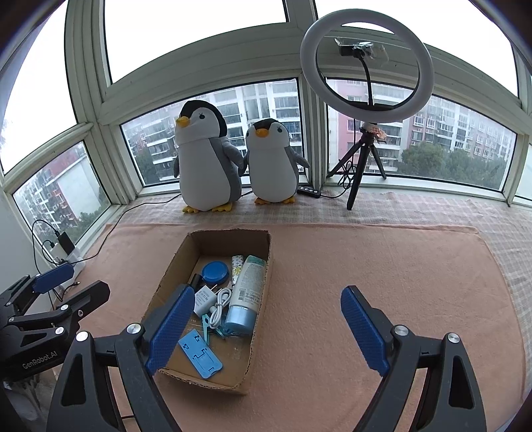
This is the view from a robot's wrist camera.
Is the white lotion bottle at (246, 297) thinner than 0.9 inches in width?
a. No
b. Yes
a
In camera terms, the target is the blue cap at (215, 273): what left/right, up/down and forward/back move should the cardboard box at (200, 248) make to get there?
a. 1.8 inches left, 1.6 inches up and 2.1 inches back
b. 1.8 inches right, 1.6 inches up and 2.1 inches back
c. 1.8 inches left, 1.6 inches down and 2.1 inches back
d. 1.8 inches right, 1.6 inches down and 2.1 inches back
d
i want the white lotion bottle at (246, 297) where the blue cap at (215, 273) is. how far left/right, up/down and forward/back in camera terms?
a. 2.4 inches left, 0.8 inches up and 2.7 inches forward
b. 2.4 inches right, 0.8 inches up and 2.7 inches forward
a
